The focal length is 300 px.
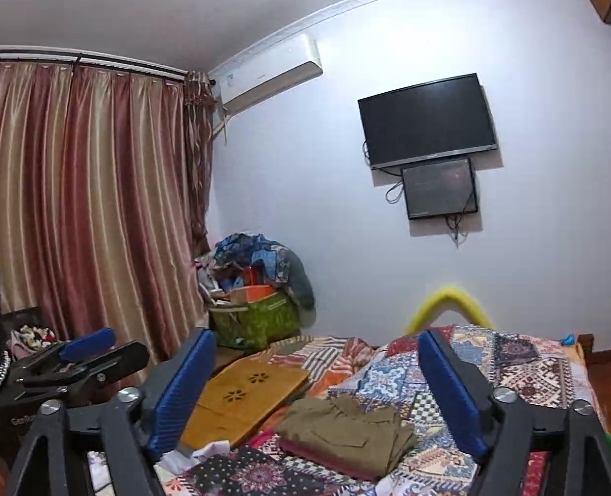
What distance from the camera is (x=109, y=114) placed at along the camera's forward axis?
1.560 m

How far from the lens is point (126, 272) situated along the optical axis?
5.163 ft

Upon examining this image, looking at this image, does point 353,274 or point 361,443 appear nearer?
point 361,443

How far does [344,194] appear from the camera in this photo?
1828 mm

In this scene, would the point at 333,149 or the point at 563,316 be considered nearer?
the point at 563,316

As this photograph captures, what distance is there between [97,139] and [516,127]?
2.414 metres

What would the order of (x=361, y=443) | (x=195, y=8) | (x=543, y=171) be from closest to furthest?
(x=361, y=443), (x=543, y=171), (x=195, y=8)

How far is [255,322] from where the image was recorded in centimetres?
175.7

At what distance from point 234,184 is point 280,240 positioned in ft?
1.982

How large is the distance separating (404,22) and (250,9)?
3.275 ft

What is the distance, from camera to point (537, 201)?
48.42 inches

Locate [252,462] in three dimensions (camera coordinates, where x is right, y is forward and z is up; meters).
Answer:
(-0.111, 0.496, -0.433)

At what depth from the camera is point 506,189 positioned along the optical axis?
1318 millimetres

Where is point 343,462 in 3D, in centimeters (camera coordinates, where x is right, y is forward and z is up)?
(7.1, 47.6, -41.3)

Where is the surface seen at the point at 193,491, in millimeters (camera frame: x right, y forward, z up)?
(-208, 389, -439)

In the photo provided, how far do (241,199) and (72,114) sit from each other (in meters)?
1.414

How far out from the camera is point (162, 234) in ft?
6.017

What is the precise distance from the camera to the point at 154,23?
55.17 inches

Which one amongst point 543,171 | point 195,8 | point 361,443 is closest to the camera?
point 361,443

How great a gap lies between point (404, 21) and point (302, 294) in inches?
74.69

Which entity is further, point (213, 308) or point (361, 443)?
point (213, 308)

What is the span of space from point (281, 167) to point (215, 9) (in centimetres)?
123.0

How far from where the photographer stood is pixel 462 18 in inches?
48.39
